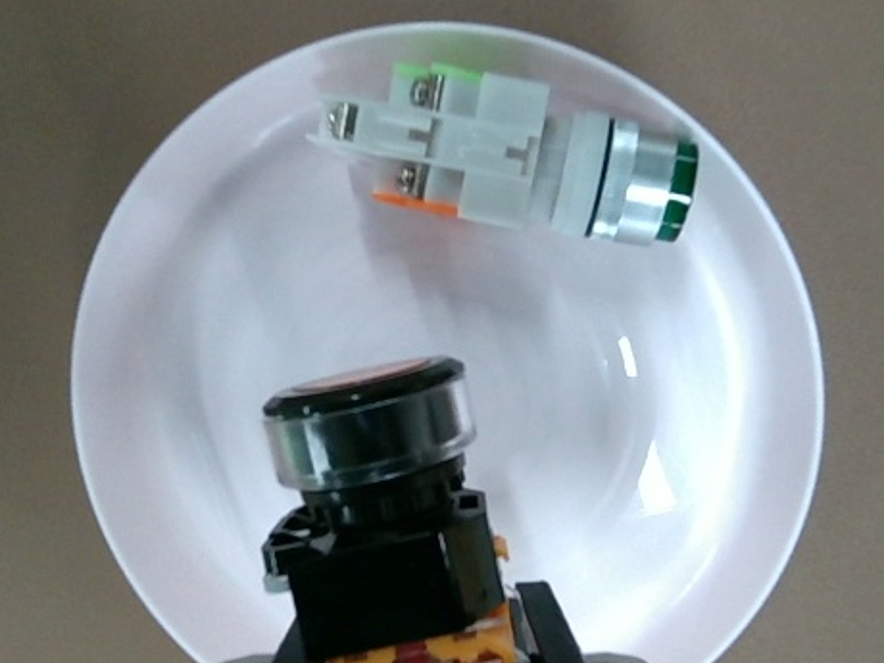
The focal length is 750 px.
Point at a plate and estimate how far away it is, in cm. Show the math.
Pixel: (646, 387)
Endpoints: (76, 333), (819, 366)
Apparent size = sqrt((819 - 76)^2 + (366 - 333)^2) = 744 px
Physical size ≈ 18.0 cm
Depth = focal length * physical size / apparent size = 750 * 18.0 / 744 = 18.1 cm
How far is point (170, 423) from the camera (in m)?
0.201
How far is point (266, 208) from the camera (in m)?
0.191
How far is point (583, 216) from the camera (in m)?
0.161
